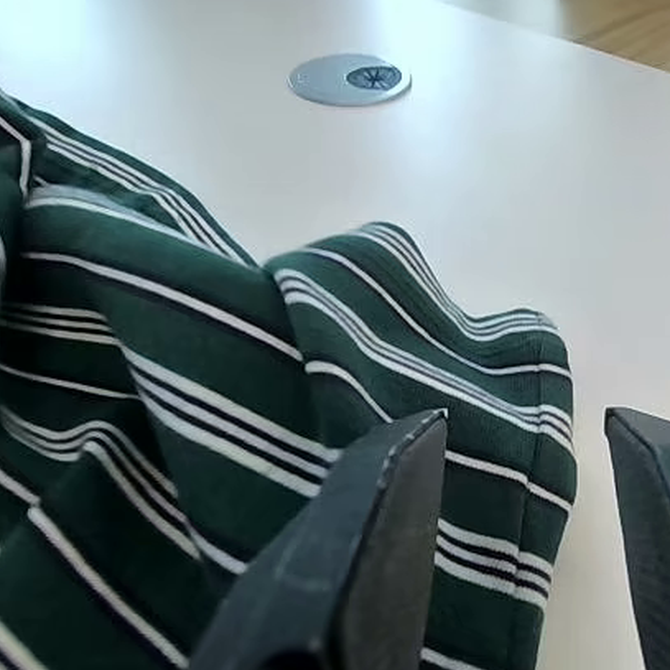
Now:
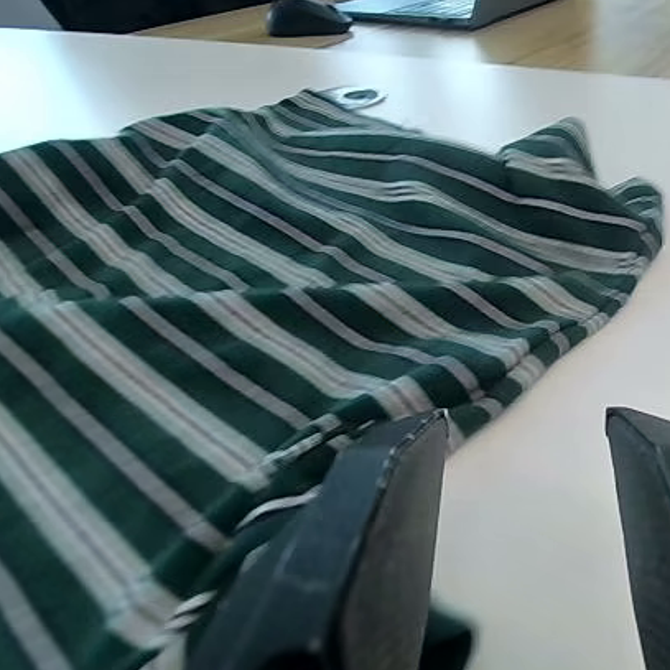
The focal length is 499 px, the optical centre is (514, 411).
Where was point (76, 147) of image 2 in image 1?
out of view
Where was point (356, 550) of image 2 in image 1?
on the gripper
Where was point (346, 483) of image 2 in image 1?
on the gripper
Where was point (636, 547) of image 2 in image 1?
on the gripper
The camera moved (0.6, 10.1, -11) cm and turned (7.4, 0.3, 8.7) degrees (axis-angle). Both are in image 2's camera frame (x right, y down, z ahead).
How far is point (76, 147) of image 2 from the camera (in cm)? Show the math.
Match in image 1: out of view, so can't triangulate
Estimated depth ≈ 25.9 cm
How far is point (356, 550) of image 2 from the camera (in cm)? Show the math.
Match in image 1: it moves with the camera, so can't triangulate
Estimated depth ≈ 5.8 cm
